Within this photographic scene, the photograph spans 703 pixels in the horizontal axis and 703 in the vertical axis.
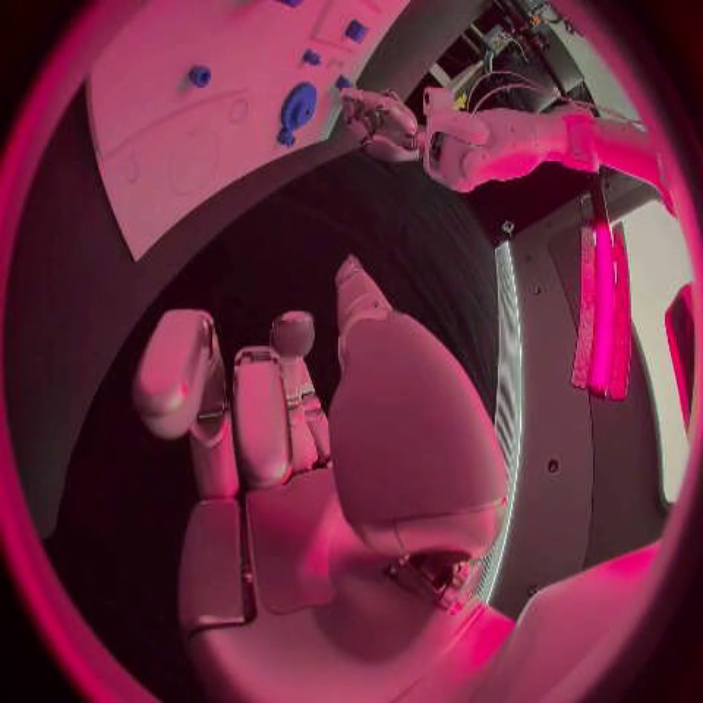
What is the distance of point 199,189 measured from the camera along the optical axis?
167 millimetres

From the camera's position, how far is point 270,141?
0.212 m

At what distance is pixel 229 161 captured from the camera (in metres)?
0.177

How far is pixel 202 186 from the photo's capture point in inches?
6.60

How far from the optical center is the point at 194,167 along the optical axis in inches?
5.37

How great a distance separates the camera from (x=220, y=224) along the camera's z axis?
0.266 meters

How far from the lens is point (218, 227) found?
0.876 feet

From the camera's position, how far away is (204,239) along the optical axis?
250 millimetres
